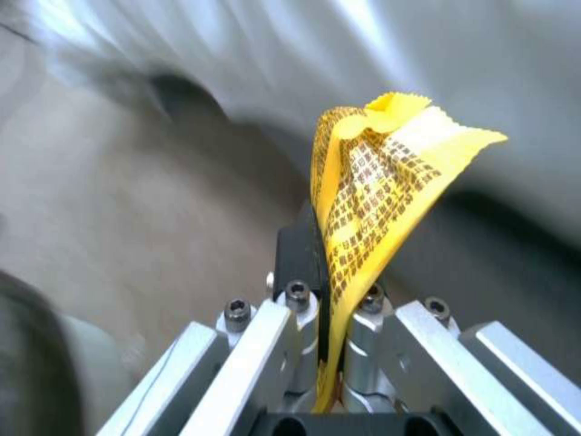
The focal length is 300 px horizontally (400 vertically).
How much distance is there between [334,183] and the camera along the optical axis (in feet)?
0.398

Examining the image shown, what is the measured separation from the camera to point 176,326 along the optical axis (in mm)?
566

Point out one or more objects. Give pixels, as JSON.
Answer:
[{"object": "yellow wrapper", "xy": [369, 182]}]
